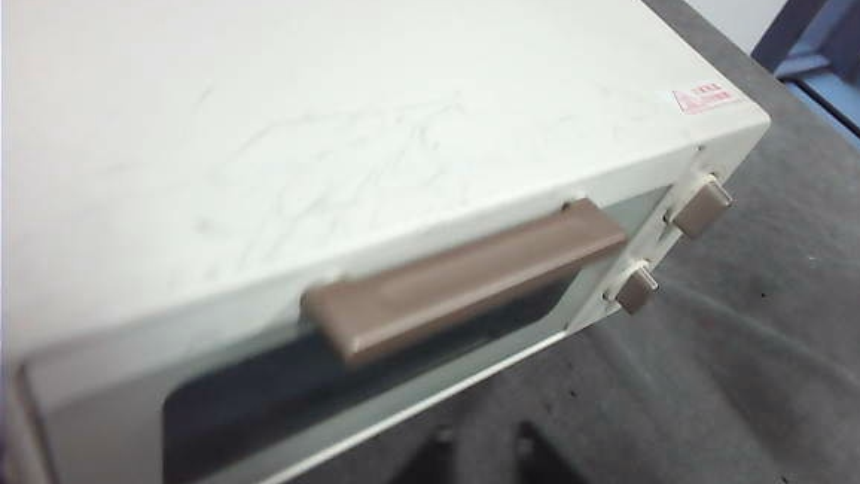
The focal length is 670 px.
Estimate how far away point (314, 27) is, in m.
0.276
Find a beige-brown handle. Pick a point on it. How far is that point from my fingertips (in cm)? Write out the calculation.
Where the fingertips would meet: at (492, 444), depth ≈ 12.3 cm
Beige-brown handle: at (372, 317), depth ≈ 21.1 cm
Forward = object depth - fingertip depth = 21.1 - 12.3 = 8.8 cm
Right of the fingertips ≈ -3.7 cm
Down from the fingertips ≈ -1.8 cm
Total distance = sqrt(forward^2 + right^2 + down^2) = sqrt(8.8^2 + (-3.7)^2 + (-1.8)^2) = 9.7 cm
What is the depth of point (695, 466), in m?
0.461
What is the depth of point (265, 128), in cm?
22.9
